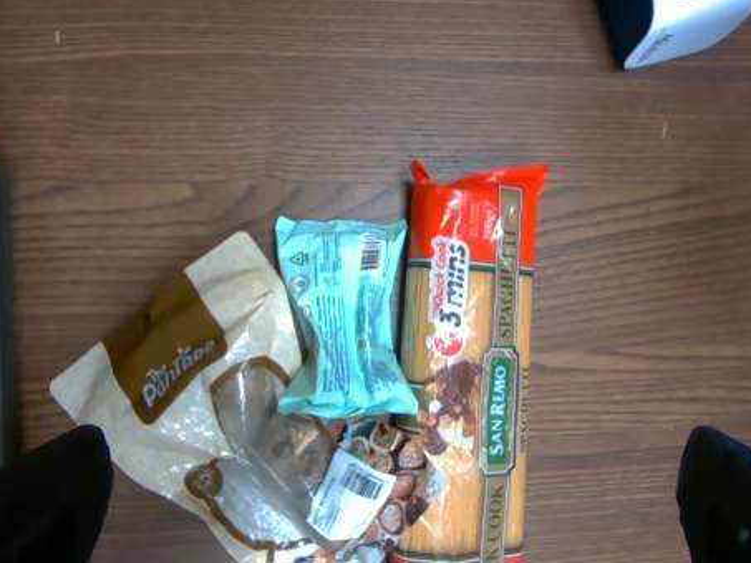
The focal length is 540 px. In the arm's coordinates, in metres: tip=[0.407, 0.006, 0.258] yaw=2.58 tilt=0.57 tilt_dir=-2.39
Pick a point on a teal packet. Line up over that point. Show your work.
Teal packet: at (337, 313)
Where the gripper would land: (323, 359)
Offset right in the image ≈ 0.009 m
Offset up in the image ≈ 0.028 m
Image right, in the arm's axes = (cos(yaw), sin(yaw)) = (cos(2.58), sin(2.58)) = (-0.846, 0.533)
Image up, in the arm's axes = (-sin(yaw), cos(yaw)) = (-0.533, -0.846)
Move = offset right · image right + offset up · image up = 0.009 · (-0.846, 0.533) + 0.028 · (-0.533, -0.846) = (-0.023, -0.019) m
Target = tip + move = (0.407, 0.006) + (-0.023, -0.019) = (0.384, -0.013) m
Distance to move = √((-0.023)² + (-0.019)²) = 0.030 m
Lined up already (within 0.02 m)? 0.030 ≥ 0.02, so no
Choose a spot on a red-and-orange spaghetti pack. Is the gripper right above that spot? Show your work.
Red-and-orange spaghetti pack: at (476, 365)
Where the gripper would land: (323, 359)
Offset right in the image ≈ 0.094 m
Offset up in the image ≈ -0.003 m
Image right, in the arm's axes = (cos(yaw), sin(yaw)) = (cos(2.58), sin(2.58)) = (-0.846, 0.533)
Image up, in the arm's axes = (-sin(yaw), cos(yaw)) = (-0.533, -0.846)
Move = offset right · image right + offset up · image up = 0.094 · (-0.846, 0.533) + (-0.003) · (-0.533, -0.846) = (-0.078, 0.053) m
Target = tip + move = (0.407, 0.006) + (-0.078, 0.053) = (0.329, 0.059) m
Distance to move = √((-0.078)² + 0.053²) = 0.094 m
Lined up (within 0.02 m)? 0.094 ≥ 0.02, so no
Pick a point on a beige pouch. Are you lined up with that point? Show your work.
Beige pouch: at (169, 373)
Where the gripper would land: (323, 359)
Offset right in the image ≈ -0.089 m
Offset up in the image ≈ -0.007 m
Image right, in the arm's axes = (cos(yaw), sin(yaw)) = (cos(2.58), sin(2.58)) = (-0.846, 0.533)
Image up, in the arm's axes = (-sin(yaw), cos(yaw)) = (-0.533, -0.846)
Move = offset right · image right + offset up · image up = -0.089 · (-0.846, 0.533) + (-0.007) · (-0.533, -0.846) = (0.079, -0.042) m
Target = tip + move = (0.407, 0.006) + (0.079, -0.042) = (0.486, -0.036) m
Distance to move = √(0.079² + (-0.042)²) = 0.089 m
Lined up (within 0.02 m)? 0.089 ≥ 0.02, so no
